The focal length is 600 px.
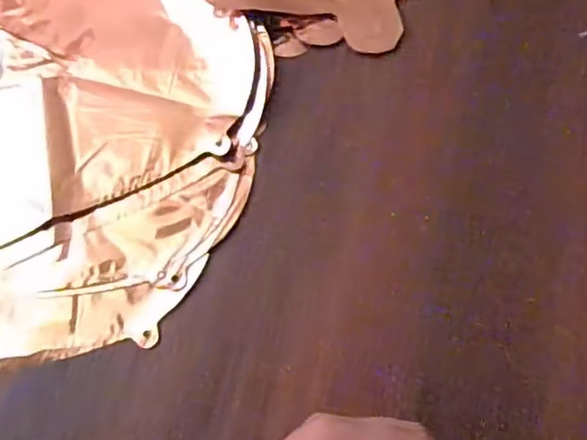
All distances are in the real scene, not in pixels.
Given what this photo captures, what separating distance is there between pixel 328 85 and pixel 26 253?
0.22 metres

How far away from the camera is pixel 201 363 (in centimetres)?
35.0

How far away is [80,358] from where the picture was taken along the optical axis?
0.35 metres

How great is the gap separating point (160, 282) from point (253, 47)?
166mm

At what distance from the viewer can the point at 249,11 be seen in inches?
16.00

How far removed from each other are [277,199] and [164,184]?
7.1 centimetres

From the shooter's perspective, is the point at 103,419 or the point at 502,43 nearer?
the point at 103,419

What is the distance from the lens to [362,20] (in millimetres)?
410

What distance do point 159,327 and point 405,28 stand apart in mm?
254

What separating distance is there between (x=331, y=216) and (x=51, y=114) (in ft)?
0.64

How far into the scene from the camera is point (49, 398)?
347 millimetres

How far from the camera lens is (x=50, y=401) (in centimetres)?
34.6

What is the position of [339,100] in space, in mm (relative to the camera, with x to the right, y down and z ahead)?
(31, -79, 395)

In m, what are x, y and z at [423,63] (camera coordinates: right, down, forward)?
(0.088, -0.106, 0.399)

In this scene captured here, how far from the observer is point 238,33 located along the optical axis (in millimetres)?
401

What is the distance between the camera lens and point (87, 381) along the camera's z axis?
1.143ft

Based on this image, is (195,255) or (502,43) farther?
(502,43)

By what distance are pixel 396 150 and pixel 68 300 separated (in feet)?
0.73

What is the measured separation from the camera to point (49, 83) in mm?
406

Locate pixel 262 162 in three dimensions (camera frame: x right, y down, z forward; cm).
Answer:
(-2.0, -3.7, 38.2)
